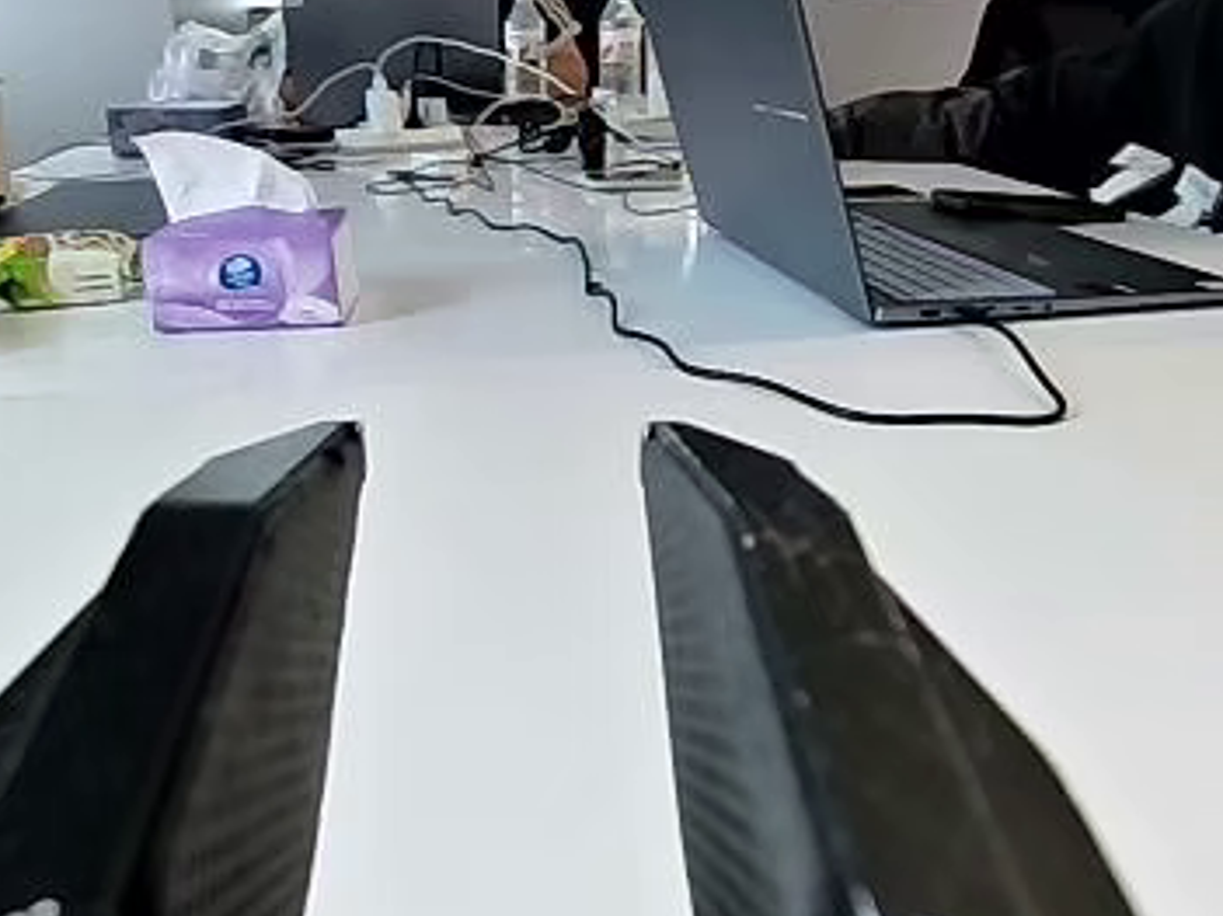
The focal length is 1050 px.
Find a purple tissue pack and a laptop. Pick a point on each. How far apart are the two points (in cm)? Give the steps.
Purple tissue pack: at (235, 269), depth ≈ 65.2 cm
Laptop: at (841, 242), depth ≈ 63.0 cm
Offset in the image plane ≈ 36.9 cm
Depth offset = 65.2 − 63.0 = 2.2 cm
Distance = √(offset in the image plane² + depth offset²) = √(36.9² + 2.2²) = 37.0 cm
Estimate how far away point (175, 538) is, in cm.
7.2
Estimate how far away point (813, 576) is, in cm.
6.8
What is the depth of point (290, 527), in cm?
7.6
